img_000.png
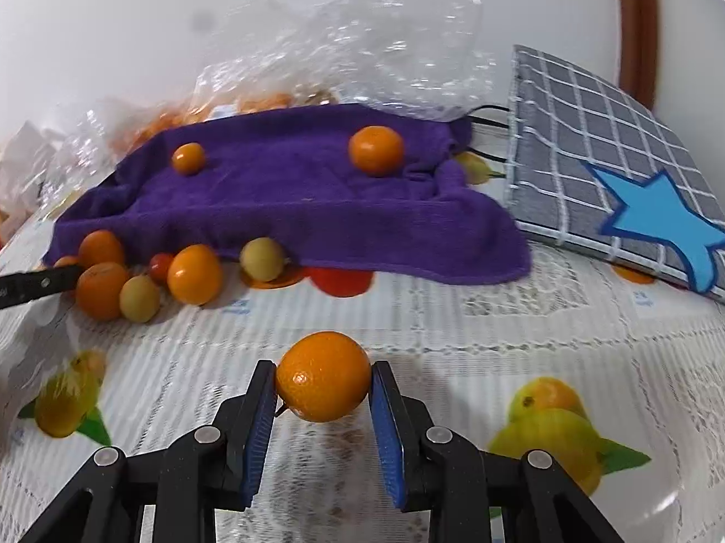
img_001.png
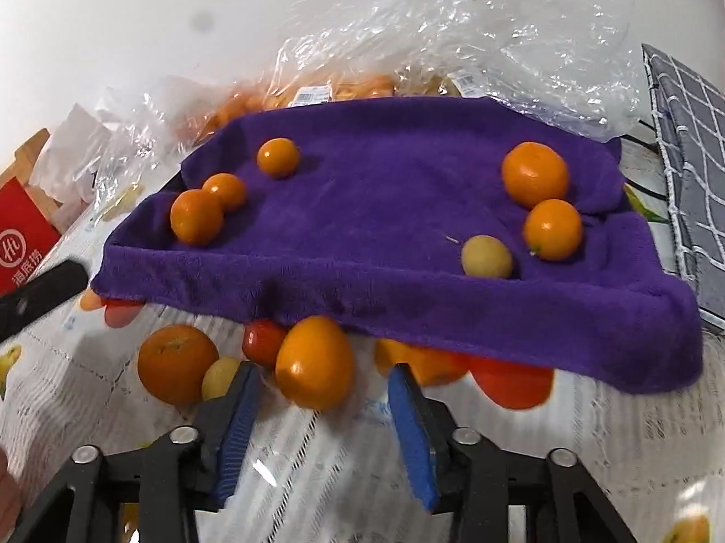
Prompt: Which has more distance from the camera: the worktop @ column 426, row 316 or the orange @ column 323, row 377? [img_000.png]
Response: The more distant is the worktop.

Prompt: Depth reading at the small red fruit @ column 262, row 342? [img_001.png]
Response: Close to 14.7 centimetres.

